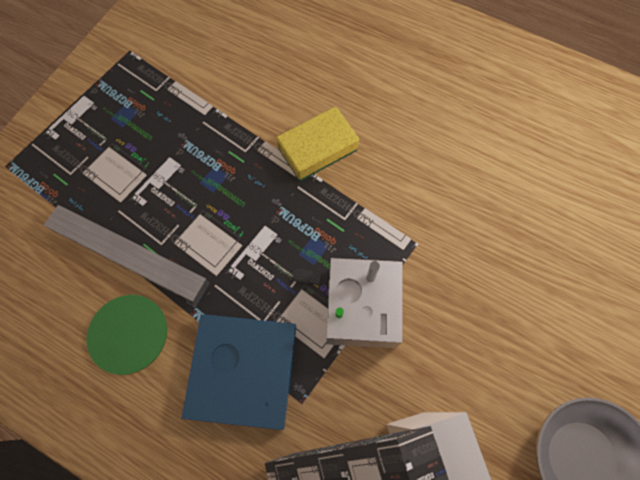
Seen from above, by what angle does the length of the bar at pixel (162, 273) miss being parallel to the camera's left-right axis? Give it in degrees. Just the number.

26

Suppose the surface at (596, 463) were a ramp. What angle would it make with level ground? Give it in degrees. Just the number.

0

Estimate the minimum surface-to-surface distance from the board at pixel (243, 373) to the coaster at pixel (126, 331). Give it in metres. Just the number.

0.040

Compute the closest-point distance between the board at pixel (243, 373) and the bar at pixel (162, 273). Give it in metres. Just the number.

0.018

